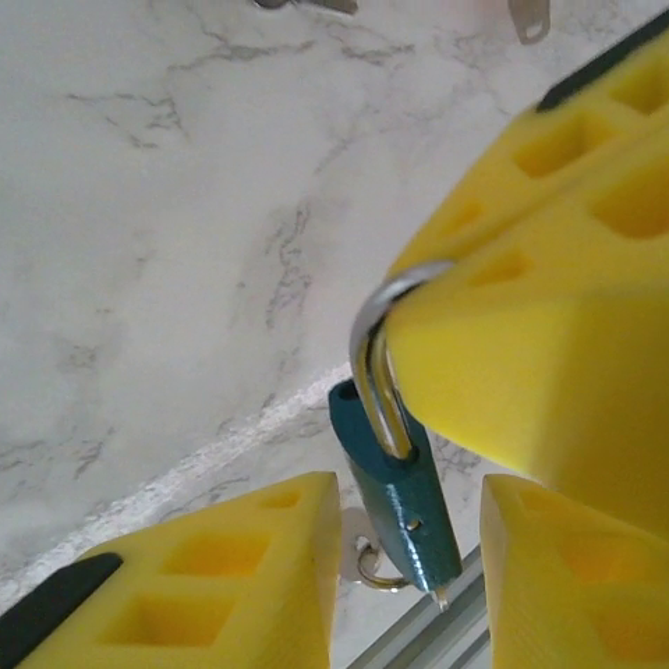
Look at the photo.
### Compute the lateral displacement of the teal padlock at 397,502 from the center of the fingertips.
Left: 2 mm.

